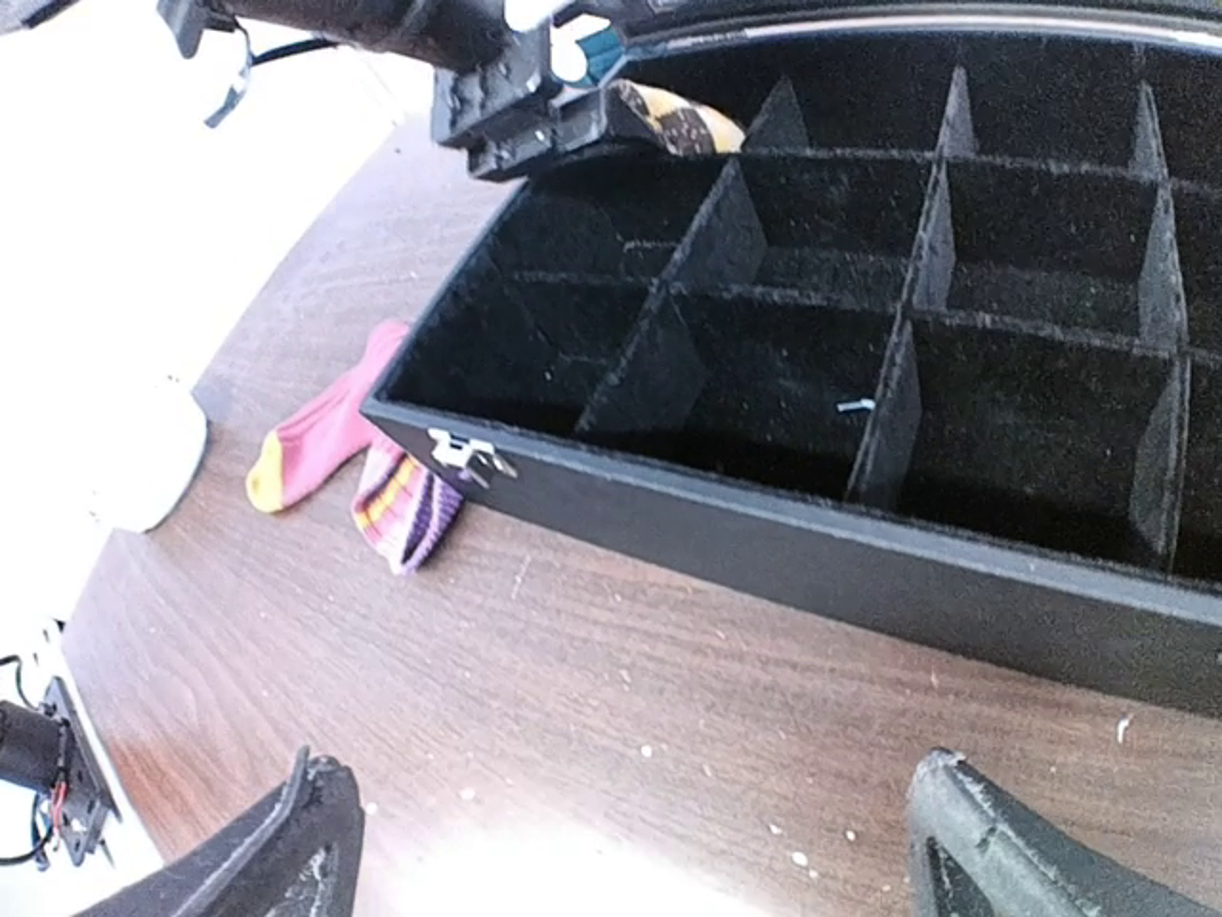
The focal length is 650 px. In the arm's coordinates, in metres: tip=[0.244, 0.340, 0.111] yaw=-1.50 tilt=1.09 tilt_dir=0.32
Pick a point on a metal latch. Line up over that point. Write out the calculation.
Metal latch: pixel (464, 453)
Where the gripper would land: (778, 820)
Error right in the picture ≈ -0.075 m
Error up in the picture ≈ 0.114 m
Picture right, in the arm's axes = (cos(yaw), sin(yaw)) = (cos(-1.50), sin(-1.50)) = (0.071, -0.997)
Picture up, in the arm's axes = (-sin(yaw), cos(yaw)) = (0.997, 0.071)
Move = error right × picture right + error up × picture up = -0.075 × (0.071, -0.997) + 0.114 × (0.997, 0.071) = (0.108, 0.083) m
Goal = tip + move = (0.244, 0.340) + (0.108, 0.083) = (0.352, 0.423) m
Length of the move = √(0.108² + 0.083²) = 0.136 m
Lined up before the move (within 0.02 m)? 0.136 ≥ 0.02, so no
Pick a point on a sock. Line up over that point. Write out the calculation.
Sock: pixel (329, 430)
Where the gripper would land: (778, 820)
Error right in the picture ≈ -0.239 m
Error up in the picture ≈ 0.216 m
Picture right, in the arm's axes = (cos(yaw), sin(yaw)) = (cos(-1.50), sin(-1.50)) = (0.071, -0.997)
Picture up, in the arm's axes = (-sin(yaw), cos(yaw)) = (0.997, 0.071)
Move = error right × picture right + error up × picture up = -0.239 × (0.071, -0.997) + 0.216 × (0.997, 0.071) = (0.198, 0.254) m
Goal = tip + move = (0.244, 0.340) + (0.198, 0.254) = (0.442, 0.594) m
Length of the move = √(0.198² + 0.254²) = 0.322 m
Lined up before the move (within 0.02 m)? 0.322 ≥ 0.02, so no
